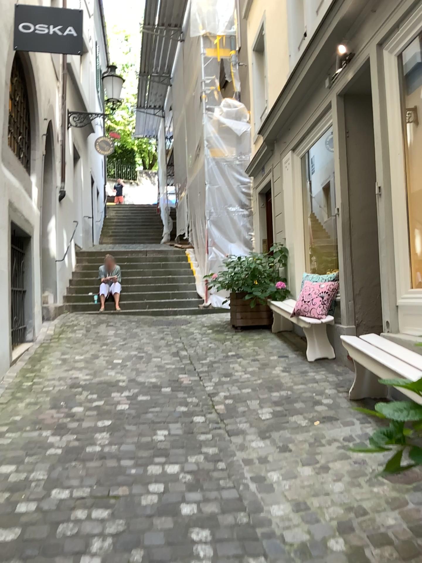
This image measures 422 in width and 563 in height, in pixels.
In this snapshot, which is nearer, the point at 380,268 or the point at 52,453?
the point at 52,453

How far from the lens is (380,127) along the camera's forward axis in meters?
3.63

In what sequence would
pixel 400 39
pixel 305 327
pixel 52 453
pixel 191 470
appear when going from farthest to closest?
1. pixel 305 327
2. pixel 400 39
3. pixel 52 453
4. pixel 191 470

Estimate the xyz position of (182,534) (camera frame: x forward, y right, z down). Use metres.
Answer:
(2.04, -0.13, 1.11)

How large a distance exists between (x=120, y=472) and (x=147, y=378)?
6.10ft

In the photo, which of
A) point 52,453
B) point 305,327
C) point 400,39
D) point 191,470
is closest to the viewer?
point 191,470

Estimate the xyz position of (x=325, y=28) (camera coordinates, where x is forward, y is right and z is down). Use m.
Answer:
(4.17, 1.01, -2.23)

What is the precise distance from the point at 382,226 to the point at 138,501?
2600mm

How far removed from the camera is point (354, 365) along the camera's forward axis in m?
3.79

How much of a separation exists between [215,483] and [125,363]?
2663 millimetres

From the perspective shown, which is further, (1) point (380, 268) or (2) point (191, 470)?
(1) point (380, 268)

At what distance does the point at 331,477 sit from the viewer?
249cm

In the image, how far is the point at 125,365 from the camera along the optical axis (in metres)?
4.88

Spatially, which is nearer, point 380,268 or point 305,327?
point 380,268

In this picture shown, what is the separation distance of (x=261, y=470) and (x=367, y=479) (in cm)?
56

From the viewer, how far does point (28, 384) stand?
13.7ft

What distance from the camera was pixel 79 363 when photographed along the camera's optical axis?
497 centimetres

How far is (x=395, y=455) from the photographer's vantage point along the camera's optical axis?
62.1 inches

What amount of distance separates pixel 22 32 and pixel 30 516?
3663mm

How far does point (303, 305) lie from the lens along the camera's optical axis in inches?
188

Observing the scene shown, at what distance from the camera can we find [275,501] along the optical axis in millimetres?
2301

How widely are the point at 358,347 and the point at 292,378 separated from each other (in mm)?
997

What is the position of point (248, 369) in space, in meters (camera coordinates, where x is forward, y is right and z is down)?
(4.61, 0.36, 0.88)
